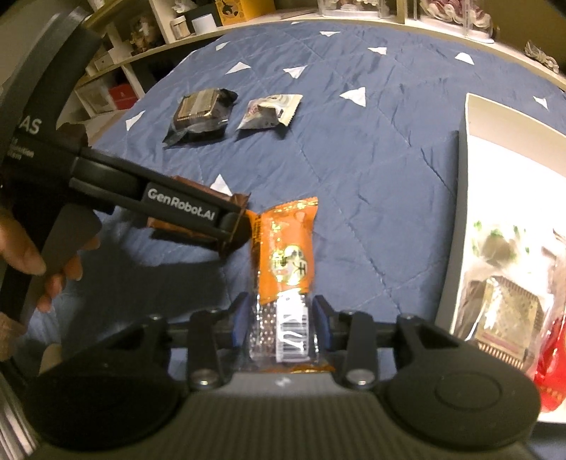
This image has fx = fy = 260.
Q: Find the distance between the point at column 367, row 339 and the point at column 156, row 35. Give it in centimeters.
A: 109.5
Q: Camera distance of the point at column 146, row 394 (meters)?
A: 0.046
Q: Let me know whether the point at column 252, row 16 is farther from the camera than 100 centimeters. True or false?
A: false
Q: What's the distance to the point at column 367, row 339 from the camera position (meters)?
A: 0.075
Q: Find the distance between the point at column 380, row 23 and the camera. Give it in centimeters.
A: 38.2
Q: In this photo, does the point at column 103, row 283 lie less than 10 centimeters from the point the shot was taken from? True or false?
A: false
